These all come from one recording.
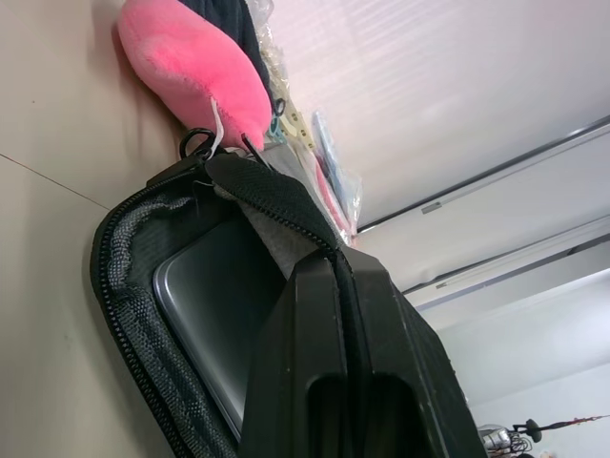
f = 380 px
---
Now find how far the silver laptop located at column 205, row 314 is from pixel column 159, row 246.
0.027 m
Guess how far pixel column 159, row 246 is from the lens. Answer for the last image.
0.124 m
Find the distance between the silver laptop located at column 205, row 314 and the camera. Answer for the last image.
0.124 m
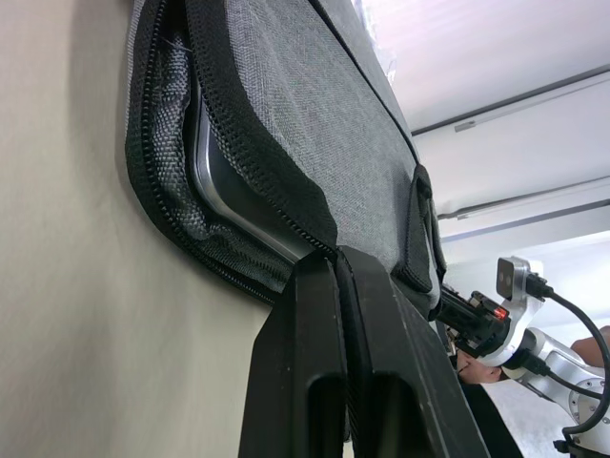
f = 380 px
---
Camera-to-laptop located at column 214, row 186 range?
0.093 m
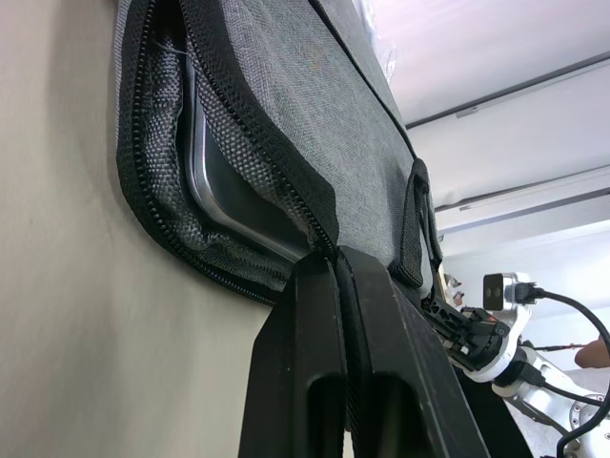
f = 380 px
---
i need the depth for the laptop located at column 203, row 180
0.094 m
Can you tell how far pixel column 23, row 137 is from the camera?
0.079 m
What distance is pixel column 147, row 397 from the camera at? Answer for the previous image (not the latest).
0.090 m
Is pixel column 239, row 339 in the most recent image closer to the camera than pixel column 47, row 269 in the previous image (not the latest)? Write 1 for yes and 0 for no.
0
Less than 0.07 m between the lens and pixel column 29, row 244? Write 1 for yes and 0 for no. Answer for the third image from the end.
0
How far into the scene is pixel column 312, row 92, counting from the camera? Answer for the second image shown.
0.135 m
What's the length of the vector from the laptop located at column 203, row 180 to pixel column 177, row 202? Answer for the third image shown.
0.010 m
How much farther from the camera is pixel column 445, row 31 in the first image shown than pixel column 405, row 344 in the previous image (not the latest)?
0.834 m
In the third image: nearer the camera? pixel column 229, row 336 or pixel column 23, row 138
pixel column 23, row 138
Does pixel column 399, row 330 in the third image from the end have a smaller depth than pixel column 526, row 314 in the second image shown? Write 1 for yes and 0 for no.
1
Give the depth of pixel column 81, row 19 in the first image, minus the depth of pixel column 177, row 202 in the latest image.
0.086 m
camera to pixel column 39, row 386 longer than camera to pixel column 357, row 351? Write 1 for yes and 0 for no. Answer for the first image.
1
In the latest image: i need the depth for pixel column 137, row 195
0.094 m
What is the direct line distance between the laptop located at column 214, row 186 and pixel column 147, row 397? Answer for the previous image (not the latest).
0.053 m
